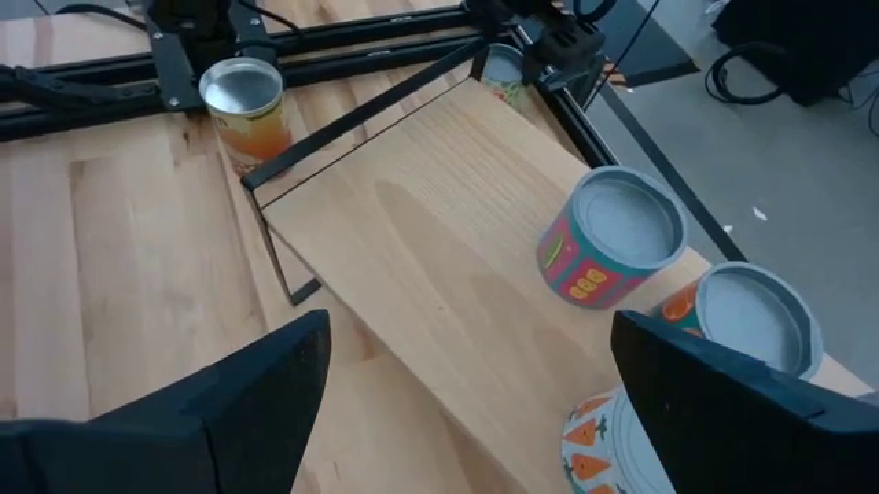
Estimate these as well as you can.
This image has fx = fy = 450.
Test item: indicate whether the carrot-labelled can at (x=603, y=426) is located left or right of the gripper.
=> Right.
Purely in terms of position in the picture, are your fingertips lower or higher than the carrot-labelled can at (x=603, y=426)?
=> Higher.
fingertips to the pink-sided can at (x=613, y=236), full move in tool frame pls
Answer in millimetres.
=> Right 82 mm / down 20 mm / forward 126 mm.
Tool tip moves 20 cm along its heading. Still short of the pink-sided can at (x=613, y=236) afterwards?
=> No.
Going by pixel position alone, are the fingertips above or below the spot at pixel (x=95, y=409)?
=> Above.
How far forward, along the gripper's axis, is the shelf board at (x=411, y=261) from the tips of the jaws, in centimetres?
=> 15.4 cm.
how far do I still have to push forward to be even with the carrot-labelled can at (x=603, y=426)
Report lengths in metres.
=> 0.060 m.
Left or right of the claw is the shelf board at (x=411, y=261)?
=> Left.
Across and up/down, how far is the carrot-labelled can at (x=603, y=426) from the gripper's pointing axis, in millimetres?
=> Right 63 mm / down 85 mm.
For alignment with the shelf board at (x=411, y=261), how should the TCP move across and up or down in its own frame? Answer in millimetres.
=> Left 26 mm / down 45 mm.
